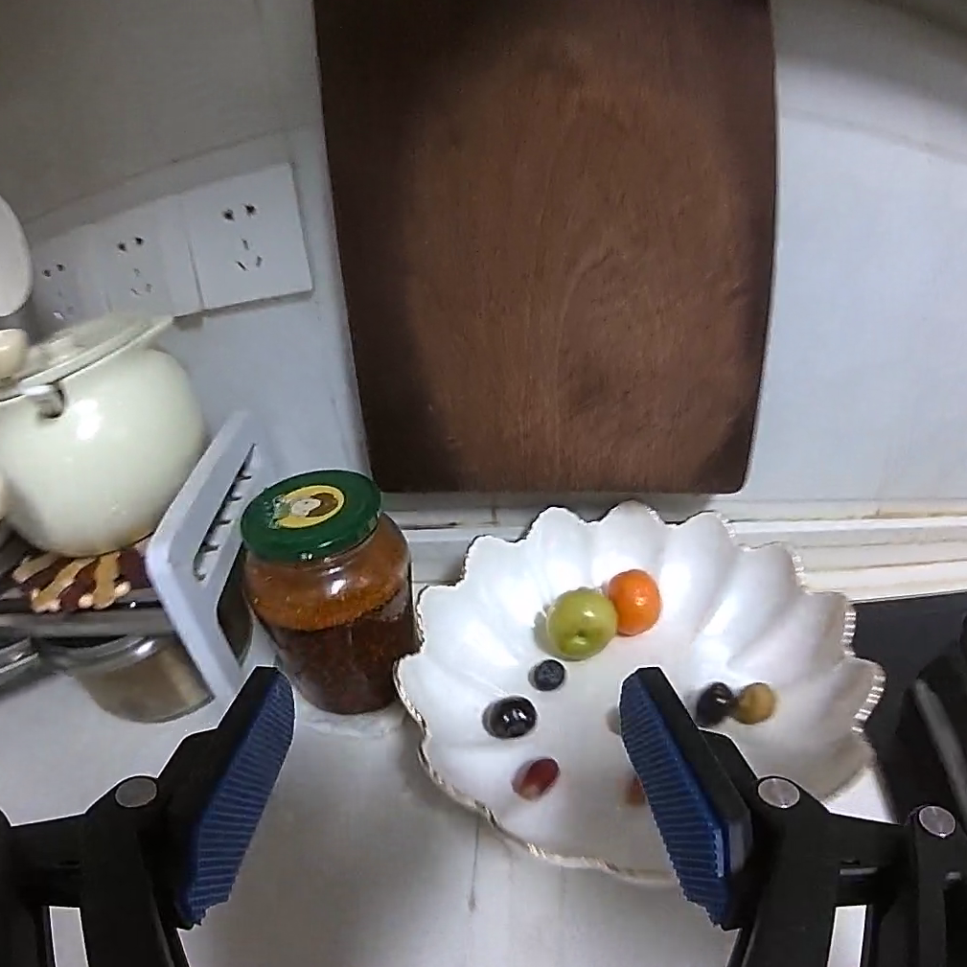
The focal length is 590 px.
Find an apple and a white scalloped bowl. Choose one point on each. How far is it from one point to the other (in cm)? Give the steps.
Apple: at (583, 618), depth ≈ 36.8 cm
White scalloped bowl: at (737, 610), depth ≈ 38.7 cm
Difference in the image plane ≈ 12.1 cm
Depth difference = 38.7 - 36.8 = 1.9 cm
Total distance = √(difference in the image plane² + depth difference²) = √(12.1² + 1.9²) = 12.2 cm
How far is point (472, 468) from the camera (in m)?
0.401
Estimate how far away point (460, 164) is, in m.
0.288
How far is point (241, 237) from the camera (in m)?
0.342
